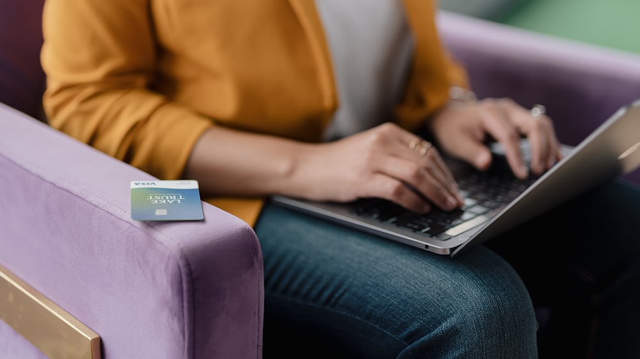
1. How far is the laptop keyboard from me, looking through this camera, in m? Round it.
1.4 m
